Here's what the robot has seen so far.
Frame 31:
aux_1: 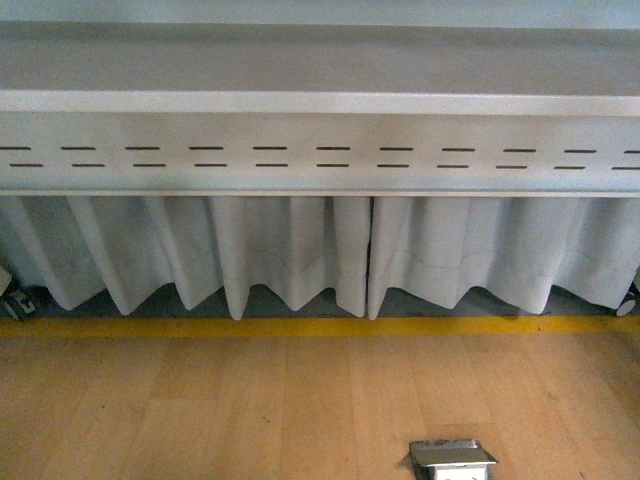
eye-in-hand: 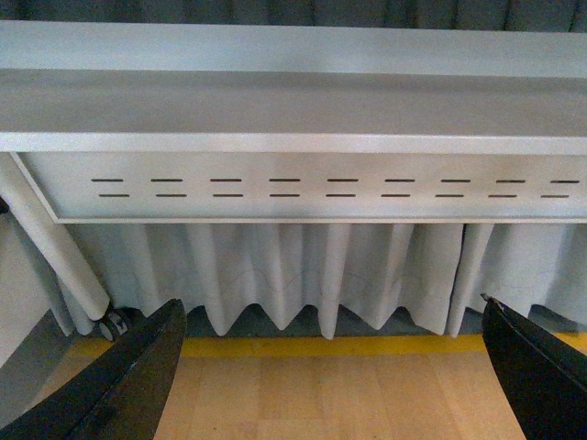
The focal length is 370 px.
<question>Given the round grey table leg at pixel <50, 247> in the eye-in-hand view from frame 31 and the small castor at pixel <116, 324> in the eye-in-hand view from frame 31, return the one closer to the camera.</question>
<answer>round grey table leg</answer>
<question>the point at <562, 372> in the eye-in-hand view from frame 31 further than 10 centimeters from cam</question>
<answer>no</answer>
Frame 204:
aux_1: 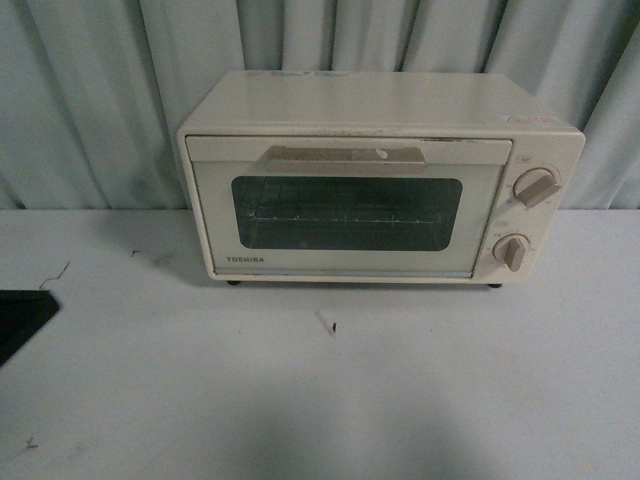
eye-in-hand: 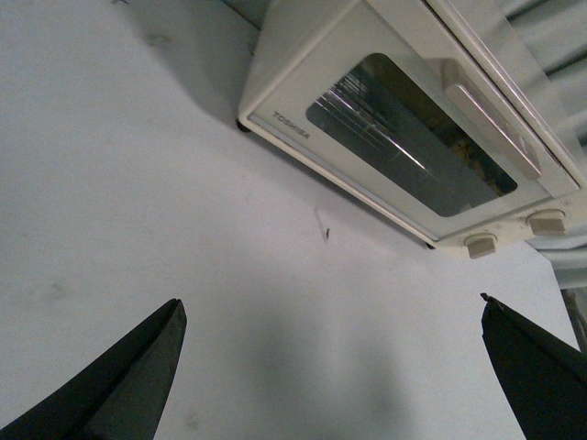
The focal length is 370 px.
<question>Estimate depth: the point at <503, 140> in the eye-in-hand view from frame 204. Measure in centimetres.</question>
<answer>27.8</answer>
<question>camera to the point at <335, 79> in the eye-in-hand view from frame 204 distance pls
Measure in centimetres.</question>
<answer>27.9</answer>
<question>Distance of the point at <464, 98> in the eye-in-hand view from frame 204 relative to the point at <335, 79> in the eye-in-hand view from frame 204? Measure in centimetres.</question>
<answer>9.4</answer>
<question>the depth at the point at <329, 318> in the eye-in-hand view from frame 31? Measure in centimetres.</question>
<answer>74.2</answer>
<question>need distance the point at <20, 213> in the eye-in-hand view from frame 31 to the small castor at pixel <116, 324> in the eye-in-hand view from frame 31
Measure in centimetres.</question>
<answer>29.7</answer>
